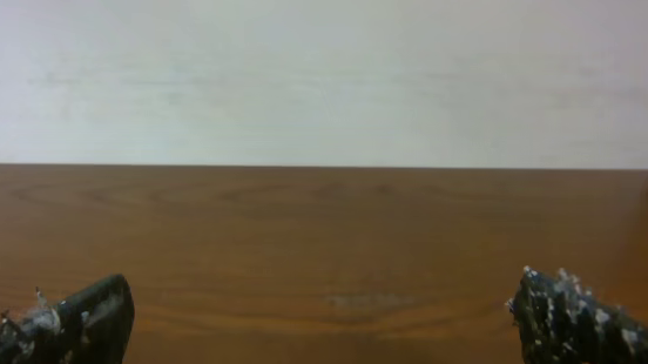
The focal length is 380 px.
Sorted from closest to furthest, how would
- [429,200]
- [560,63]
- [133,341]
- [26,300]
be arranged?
[133,341], [26,300], [429,200], [560,63]

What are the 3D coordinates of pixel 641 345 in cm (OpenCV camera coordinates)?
(5.2, 2.7, 6.3)

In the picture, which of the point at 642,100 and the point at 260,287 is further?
the point at 642,100

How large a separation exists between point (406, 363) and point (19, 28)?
0.68m

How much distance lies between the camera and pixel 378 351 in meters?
0.31

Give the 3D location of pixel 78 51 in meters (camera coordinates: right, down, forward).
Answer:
(-0.369, -0.197, 0.557)

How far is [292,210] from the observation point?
20.17 inches

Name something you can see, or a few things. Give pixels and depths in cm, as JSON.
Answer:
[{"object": "white wall", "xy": [319, 61], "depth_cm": 56.8}]

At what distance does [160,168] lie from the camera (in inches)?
24.76

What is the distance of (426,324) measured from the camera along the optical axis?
1.114 ft

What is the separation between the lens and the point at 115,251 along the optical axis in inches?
16.79

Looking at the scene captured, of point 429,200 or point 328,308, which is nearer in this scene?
point 328,308

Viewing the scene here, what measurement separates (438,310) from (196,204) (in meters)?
0.34

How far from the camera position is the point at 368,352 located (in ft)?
1.02

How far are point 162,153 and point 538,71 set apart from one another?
608 mm

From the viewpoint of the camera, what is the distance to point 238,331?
329 millimetres

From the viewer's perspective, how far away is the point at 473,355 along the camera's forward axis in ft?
1.02

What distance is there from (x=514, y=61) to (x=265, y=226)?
1.442ft
